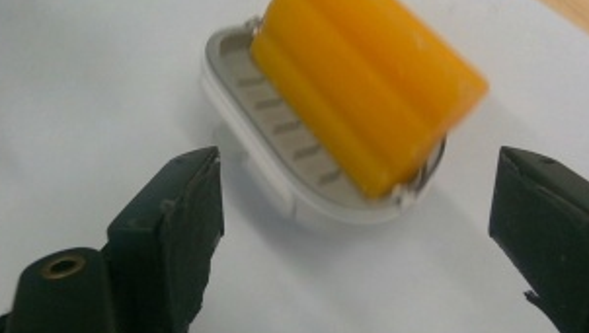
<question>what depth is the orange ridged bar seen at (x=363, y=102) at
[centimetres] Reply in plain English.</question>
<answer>18.7 centimetres.</answer>
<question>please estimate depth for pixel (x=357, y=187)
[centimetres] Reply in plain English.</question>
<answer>It's roughly 20.1 centimetres from the lens.</answer>
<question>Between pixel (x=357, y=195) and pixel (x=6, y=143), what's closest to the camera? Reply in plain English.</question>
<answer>Closer: pixel (x=357, y=195)</answer>
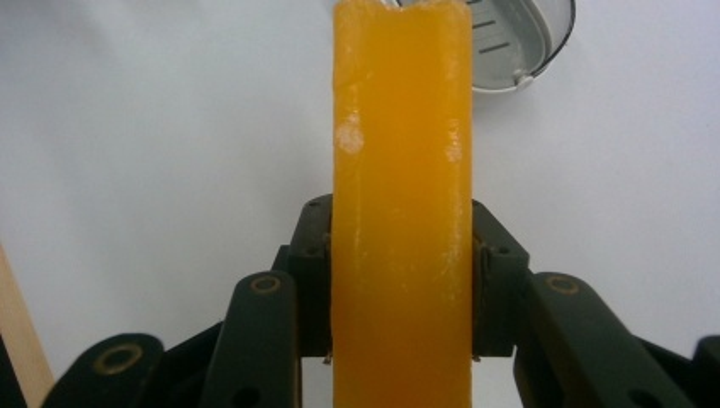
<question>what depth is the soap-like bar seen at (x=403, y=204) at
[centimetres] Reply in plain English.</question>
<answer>7.9 centimetres.</answer>
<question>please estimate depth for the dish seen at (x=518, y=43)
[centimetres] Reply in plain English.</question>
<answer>It's roughly 20.7 centimetres from the lens.</answer>
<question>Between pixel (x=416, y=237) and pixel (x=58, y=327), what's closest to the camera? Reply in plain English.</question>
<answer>Closer: pixel (x=416, y=237)</answer>
